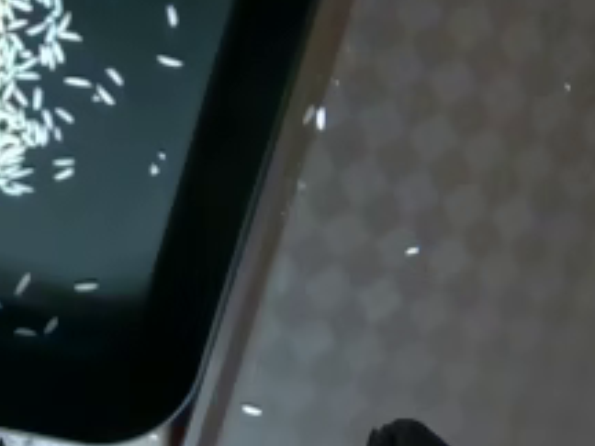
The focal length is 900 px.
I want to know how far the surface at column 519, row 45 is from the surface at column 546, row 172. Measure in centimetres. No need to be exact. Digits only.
4
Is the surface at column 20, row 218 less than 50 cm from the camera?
yes
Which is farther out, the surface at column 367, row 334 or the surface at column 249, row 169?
surface at column 367, row 334
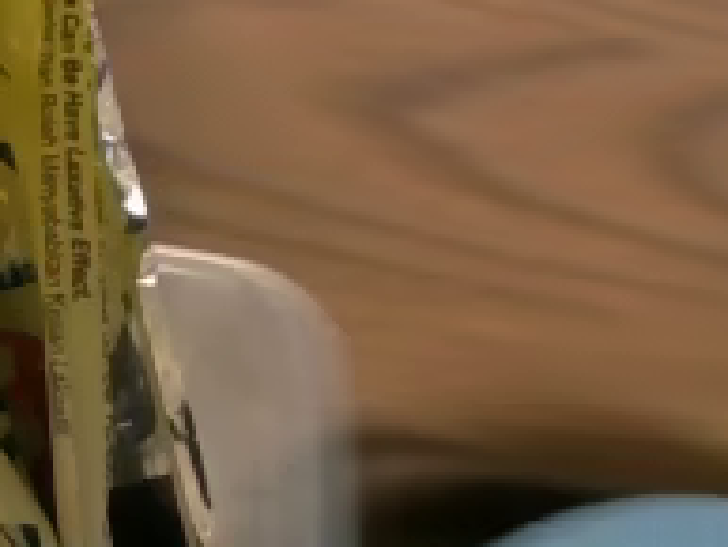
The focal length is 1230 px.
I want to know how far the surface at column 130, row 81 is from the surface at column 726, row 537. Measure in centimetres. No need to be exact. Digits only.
19
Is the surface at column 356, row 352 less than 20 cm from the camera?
no
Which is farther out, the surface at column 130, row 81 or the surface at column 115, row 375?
surface at column 130, row 81
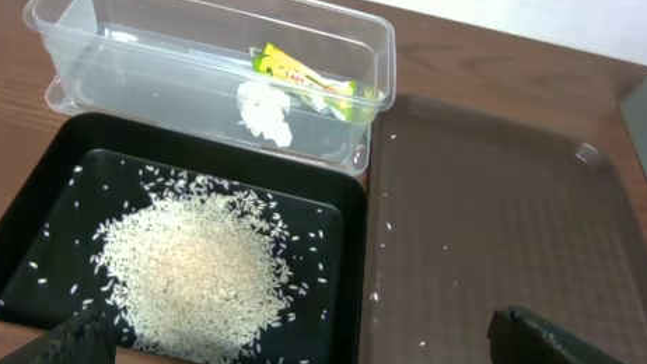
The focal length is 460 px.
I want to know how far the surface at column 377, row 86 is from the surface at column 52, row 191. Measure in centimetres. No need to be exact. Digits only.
30
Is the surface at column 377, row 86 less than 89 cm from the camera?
yes
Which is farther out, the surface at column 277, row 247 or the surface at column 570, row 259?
surface at column 570, row 259
